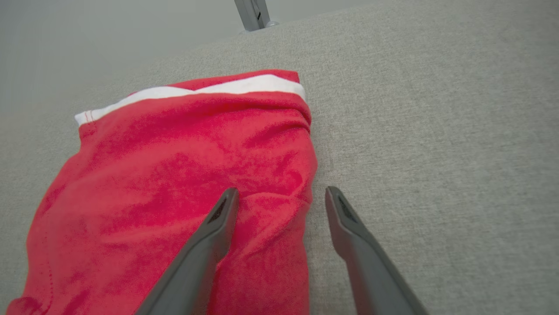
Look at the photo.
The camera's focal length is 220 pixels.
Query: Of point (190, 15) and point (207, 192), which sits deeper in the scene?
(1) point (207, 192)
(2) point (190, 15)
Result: 2
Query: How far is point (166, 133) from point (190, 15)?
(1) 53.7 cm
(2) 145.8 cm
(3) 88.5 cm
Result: 1
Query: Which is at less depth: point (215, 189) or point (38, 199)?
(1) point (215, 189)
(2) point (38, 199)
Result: 1
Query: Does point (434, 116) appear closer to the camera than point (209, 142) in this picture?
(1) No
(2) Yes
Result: 1
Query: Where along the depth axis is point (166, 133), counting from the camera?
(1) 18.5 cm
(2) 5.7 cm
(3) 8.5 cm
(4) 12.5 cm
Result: 4
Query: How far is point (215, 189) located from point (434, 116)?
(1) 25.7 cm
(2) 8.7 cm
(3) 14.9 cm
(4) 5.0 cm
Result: 3
